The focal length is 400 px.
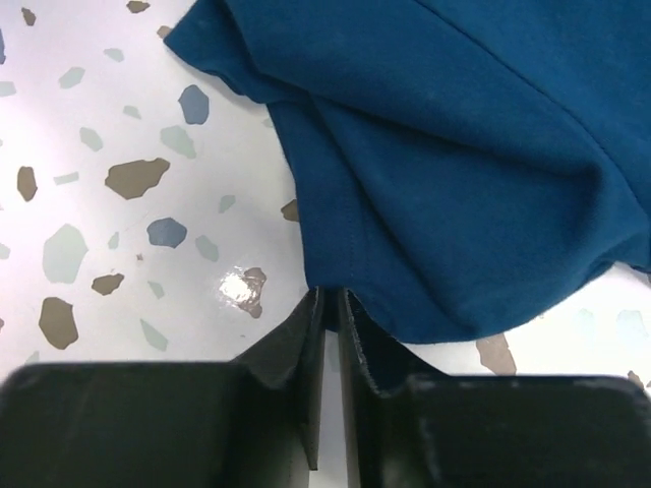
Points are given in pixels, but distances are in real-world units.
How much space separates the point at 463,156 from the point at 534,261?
0.139ft

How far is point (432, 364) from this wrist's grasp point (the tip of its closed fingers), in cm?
4.7

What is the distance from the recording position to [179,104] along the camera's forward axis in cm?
15.6

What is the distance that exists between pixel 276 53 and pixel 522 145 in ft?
0.280

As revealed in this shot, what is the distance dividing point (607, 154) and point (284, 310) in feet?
0.419

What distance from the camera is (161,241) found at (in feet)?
0.513

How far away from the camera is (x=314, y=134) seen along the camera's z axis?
5.87 inches

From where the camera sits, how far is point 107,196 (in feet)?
0.517

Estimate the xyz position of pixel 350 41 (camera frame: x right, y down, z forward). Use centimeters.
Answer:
(0.5, -6.7, 12.8)

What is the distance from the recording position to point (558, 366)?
14.9 centimetres

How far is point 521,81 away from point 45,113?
7.03 inches

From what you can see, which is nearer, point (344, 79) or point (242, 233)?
point (344, 79)

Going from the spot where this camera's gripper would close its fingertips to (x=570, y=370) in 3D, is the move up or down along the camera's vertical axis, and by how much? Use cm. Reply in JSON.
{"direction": "down", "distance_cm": 2.7}

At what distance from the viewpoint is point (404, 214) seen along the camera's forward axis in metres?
0.138

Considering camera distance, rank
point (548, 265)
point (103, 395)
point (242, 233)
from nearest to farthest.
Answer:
point (103, 395)
point (548, 265)
point (242, 233)

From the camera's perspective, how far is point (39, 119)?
0.159 m

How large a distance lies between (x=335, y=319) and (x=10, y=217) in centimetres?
13.7

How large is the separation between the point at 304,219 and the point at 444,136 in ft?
0.186

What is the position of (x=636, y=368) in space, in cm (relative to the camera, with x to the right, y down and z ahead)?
(11.3, 4.4, 14.7)

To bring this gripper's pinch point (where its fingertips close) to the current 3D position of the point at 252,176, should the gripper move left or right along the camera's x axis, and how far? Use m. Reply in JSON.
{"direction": "left", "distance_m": 0.030}

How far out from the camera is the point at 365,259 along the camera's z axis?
14.7 centimetres

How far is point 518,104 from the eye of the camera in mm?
124

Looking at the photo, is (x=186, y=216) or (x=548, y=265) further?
(x=186, y=216)

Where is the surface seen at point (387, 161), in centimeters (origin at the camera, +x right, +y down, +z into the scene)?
(1.9, -3.1, 14.0)

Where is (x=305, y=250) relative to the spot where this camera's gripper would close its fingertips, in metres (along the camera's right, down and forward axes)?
(-0.009, -0.018, 0.001)

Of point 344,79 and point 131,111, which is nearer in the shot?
point 344,79

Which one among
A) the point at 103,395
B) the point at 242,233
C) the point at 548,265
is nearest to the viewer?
the point at 103,395
